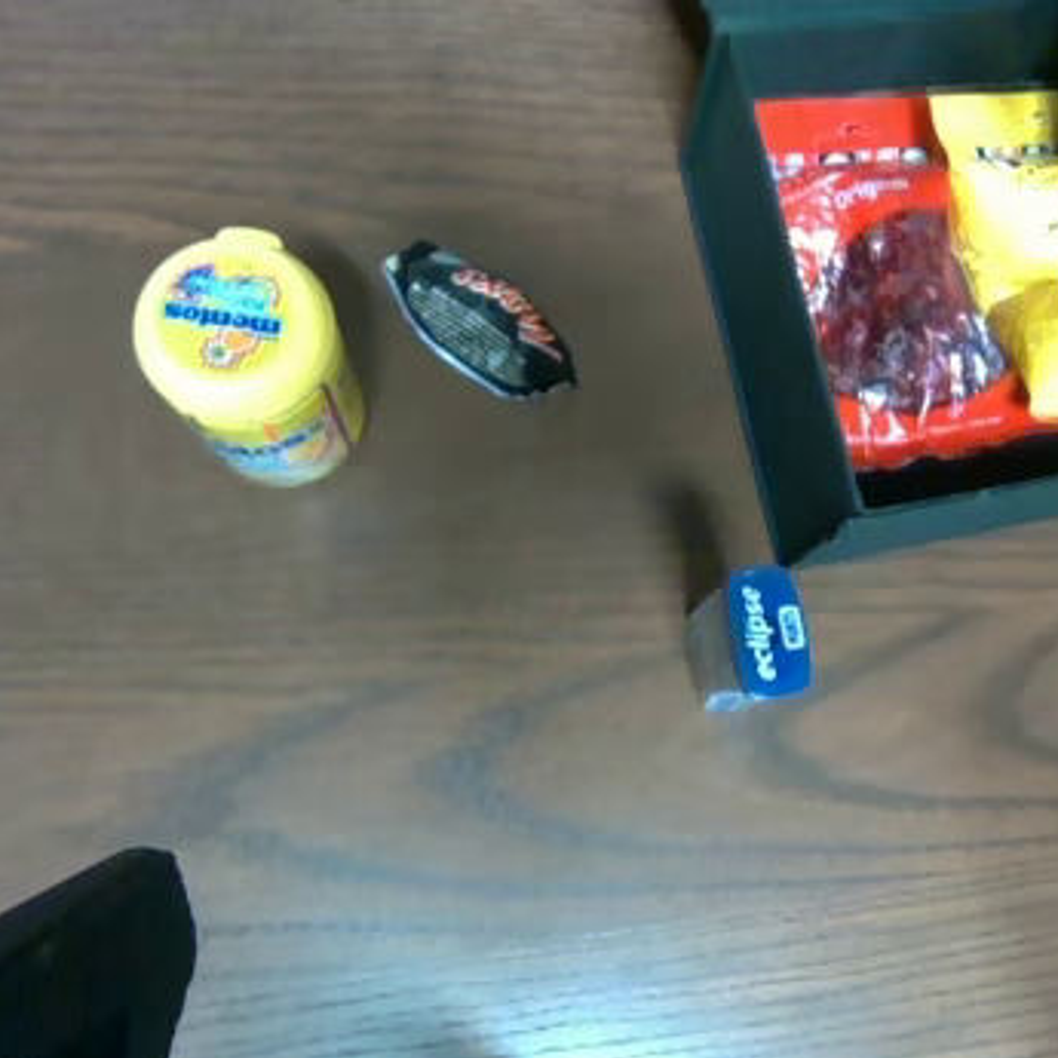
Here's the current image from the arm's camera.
Q: Across the image, toward the black snack packet @ (479, 323), which way does the lid @ (234, 308) need to go? Left or right?
(A) left
(B) right
A: B
Q: Do you think the lid @ (234, 308) is narrow enough for the gripper fingers if they open to 1 inch?
(A) No
(B) Yes
A: A
Q: Can you confirm whether the black snack packet @ (479, 323) is narrower than 2 inches?
(A) Yes
(B) No
A: A
